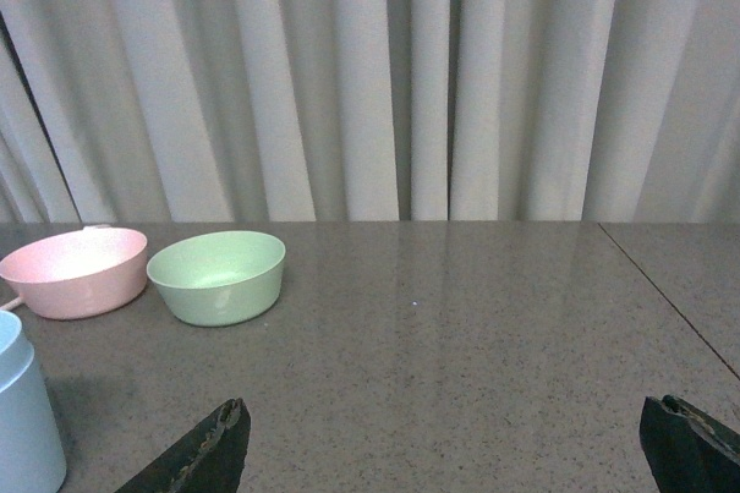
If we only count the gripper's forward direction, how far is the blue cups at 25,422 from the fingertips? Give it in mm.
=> 99 mm
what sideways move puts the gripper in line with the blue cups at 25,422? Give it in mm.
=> 189 mm to the left
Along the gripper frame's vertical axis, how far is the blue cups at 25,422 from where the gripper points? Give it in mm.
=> 102 mm down
